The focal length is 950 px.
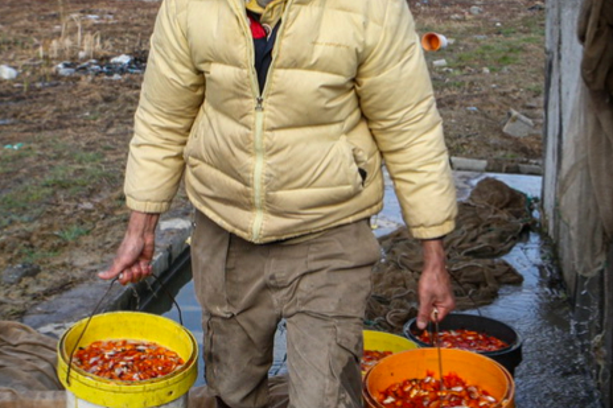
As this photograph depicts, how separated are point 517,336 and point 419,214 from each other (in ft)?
6.29

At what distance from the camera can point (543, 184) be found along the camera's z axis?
7.22 metres

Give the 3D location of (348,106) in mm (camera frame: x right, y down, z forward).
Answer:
(118, -280, 2779)

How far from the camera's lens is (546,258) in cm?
664

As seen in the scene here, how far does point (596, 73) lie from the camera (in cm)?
397

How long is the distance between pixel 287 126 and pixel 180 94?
43 centimetres

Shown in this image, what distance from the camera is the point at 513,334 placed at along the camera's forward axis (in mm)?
4618

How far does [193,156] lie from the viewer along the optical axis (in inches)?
118

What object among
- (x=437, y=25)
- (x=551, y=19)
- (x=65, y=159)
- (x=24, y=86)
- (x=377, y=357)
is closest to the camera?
(x=377, y=357)

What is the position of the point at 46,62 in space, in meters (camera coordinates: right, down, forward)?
(-4.06, -2.20, 14.79)

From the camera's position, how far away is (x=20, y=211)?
720 cm

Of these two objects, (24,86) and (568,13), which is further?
(24,86)

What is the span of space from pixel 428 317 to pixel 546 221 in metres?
4.29

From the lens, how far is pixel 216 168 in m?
2.90

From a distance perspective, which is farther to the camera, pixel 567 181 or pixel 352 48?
pixel 567 181

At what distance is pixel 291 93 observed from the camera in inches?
106

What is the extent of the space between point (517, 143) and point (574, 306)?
4.62 meters

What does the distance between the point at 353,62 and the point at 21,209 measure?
5146 mm

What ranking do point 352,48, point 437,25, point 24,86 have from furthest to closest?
point 437,25
point 24,86
point 352,48

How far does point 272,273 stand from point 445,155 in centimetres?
63

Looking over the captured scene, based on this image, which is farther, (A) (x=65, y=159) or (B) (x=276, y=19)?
(A) (x=65, y=159)

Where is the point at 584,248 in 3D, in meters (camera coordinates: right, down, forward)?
(1.24, 0.20, 4.34)

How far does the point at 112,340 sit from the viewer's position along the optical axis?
12.6ft
